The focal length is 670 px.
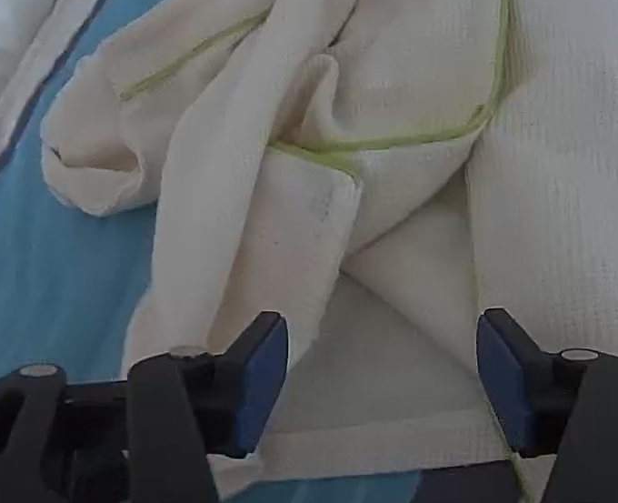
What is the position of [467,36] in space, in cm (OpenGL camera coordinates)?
(6.1, 8.3, -24.8)

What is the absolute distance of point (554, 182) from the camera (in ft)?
0.653

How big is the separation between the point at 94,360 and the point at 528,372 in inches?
10.47

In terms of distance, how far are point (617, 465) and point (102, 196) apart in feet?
1.012

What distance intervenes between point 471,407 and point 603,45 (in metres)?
0.132

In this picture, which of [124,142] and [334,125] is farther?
[124,142]

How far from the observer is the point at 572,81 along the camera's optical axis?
0.216 meters

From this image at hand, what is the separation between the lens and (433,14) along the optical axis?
264mm

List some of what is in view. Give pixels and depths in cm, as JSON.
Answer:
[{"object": "bedroom bed", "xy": [44, 272], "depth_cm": 39.2}]

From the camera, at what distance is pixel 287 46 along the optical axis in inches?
11.04

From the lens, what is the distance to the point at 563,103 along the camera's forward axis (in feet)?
0.698

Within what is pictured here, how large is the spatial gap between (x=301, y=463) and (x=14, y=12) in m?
0.574

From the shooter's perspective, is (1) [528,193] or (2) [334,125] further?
(2) [334,125]

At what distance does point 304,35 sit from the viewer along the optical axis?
0.288 m

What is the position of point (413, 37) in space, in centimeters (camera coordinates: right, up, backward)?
(4.2, 8.7, -26.4)

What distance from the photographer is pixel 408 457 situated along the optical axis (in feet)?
0.656

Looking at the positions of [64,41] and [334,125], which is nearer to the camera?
[334,125]

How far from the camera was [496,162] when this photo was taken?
21.5 cm
